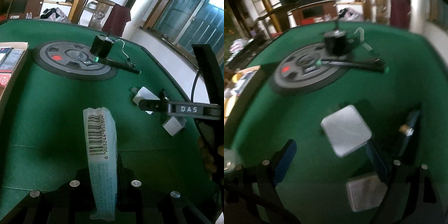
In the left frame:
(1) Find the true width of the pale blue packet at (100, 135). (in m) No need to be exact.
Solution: About 0.02 m.
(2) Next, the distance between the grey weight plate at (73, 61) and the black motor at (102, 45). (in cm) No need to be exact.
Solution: About 10 cm apart.
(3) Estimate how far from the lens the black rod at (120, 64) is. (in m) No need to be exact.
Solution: The camera is 0.32 m from the black rod at (120, 64).
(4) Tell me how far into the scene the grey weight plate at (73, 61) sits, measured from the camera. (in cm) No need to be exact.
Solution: Depth: 27 cm.
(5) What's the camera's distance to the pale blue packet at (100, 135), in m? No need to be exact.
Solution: It's 0.08 m away.
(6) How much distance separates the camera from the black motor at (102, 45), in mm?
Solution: It's about 302 mm away.
